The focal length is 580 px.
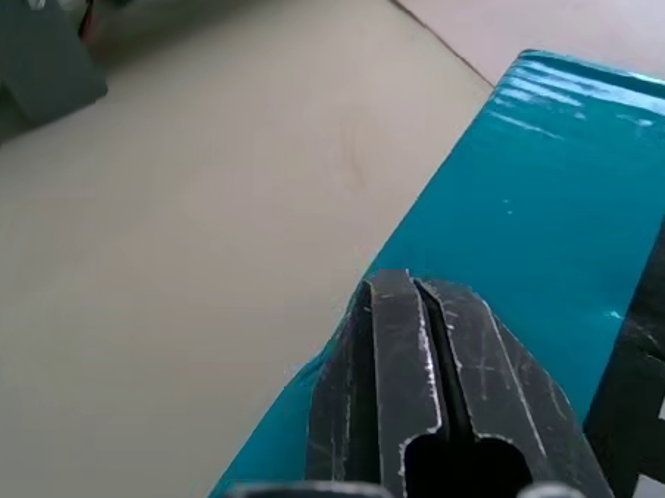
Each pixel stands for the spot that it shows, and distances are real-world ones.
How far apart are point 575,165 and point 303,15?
267 mm

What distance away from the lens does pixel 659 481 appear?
0.297 feet

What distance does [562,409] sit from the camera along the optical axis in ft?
0.21

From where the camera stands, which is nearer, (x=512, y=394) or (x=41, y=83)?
(x=512, y=394)

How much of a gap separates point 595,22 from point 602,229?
0.24 m

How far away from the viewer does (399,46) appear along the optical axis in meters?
0.33

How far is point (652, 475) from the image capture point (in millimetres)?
91

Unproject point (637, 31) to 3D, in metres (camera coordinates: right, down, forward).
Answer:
(0.165, -0.118, 0.307)

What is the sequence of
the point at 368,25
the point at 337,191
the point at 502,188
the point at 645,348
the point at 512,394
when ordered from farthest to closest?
the point at 368,25, the point at 337,191, the point at 502,188, the point at 645,348, the point at 512,394

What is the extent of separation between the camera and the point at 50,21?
0.29m

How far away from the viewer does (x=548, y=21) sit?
32.6 cm

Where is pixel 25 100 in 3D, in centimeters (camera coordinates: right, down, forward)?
(-15.1, -7.3, 30.1)

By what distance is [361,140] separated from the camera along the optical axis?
284 millimetres

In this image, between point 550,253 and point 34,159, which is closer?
point 550,253

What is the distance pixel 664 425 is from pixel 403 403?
60mm

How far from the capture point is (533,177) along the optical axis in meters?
0.14

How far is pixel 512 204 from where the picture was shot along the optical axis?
133 millimetres

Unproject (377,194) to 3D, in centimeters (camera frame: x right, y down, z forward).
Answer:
(2.0, -2.4, 25.7)

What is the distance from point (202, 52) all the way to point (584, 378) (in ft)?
1.02

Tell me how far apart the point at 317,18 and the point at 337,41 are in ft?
0.10

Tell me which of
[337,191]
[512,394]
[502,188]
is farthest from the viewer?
[337,191]

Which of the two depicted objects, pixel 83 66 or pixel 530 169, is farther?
pixel 83 66
